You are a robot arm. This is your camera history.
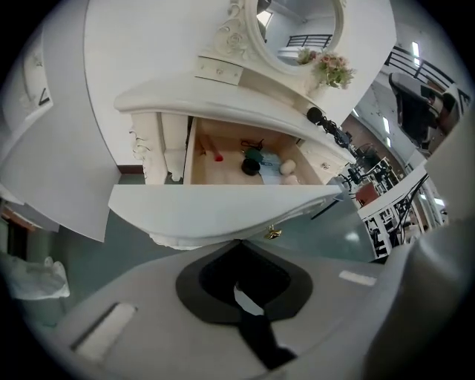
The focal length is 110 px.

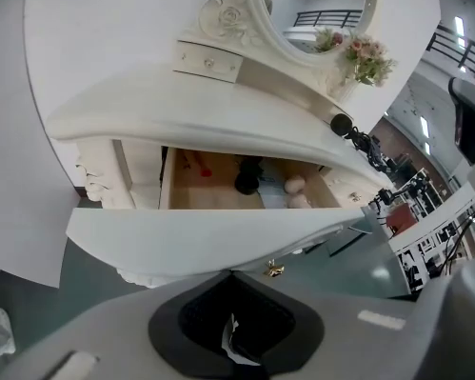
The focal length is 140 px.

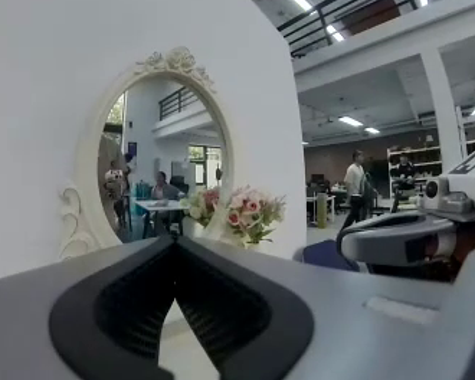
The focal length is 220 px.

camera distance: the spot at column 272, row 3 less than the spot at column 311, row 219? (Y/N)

Y

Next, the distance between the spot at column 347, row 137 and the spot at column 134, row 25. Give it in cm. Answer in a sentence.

Between the spot at column 347, row 137 and the spot at column 134, row 25, the distance is 757.8 cm.

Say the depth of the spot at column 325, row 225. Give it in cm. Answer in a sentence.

The spot at column 325, row 225 has a depth from the camera of 610.7 cm.

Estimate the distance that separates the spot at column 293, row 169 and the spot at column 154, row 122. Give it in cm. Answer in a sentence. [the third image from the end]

The vector from the spot at column 293, row 169 to the spot at column 154, row 122 has a length of 37.5 cm.

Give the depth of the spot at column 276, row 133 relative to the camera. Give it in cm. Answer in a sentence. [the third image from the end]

The depth of the spot at column 276, row 133 is 36.0 cm.

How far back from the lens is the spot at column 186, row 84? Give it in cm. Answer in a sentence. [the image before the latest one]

The distance from the camera to the spot at column 186, row 84 is 23.2 cm.

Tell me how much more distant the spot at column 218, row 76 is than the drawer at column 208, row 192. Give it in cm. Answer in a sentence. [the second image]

The range offset of the spot at column 218, row 76 beyond the drawer at column 208, row 192 is 6.3 cm.

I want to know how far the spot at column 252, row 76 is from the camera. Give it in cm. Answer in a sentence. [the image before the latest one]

The photo places the spot at column 252, row 76 at a depth of 39.6 cm.

